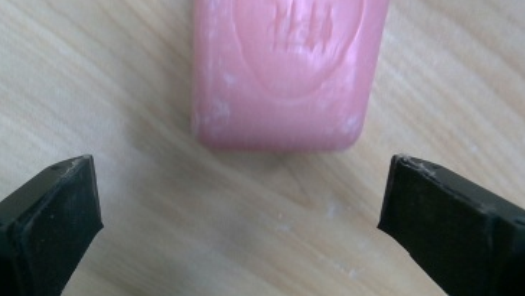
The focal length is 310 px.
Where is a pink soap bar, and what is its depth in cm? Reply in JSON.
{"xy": [289, 64], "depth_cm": 7.7}
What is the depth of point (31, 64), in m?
0.101
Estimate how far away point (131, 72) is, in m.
0.103
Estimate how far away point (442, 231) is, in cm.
7.0
